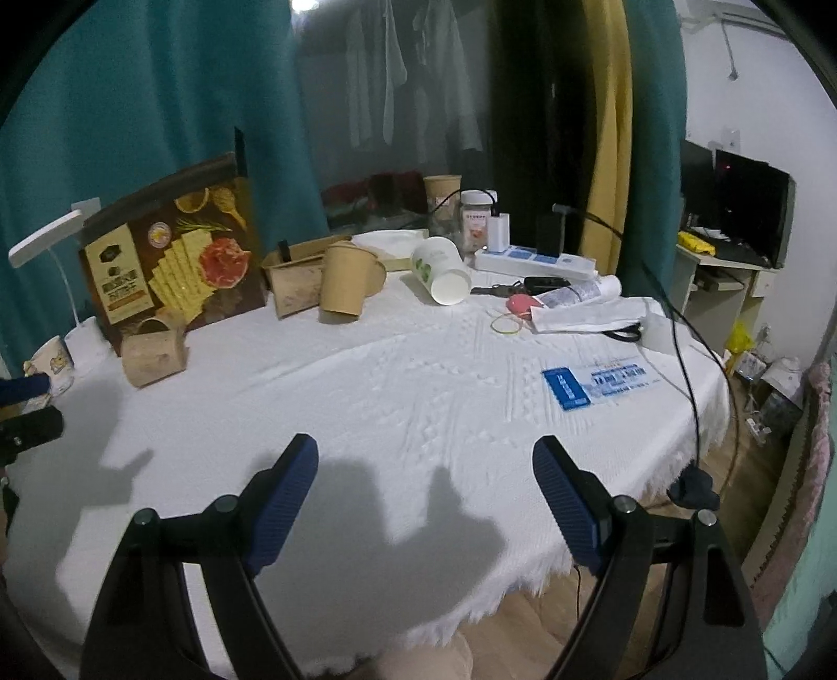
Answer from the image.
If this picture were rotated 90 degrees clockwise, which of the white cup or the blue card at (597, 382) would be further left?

the blue card

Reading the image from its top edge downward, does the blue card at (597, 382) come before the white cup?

no

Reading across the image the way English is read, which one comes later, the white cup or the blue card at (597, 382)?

the blue card

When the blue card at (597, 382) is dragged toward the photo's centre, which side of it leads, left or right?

left

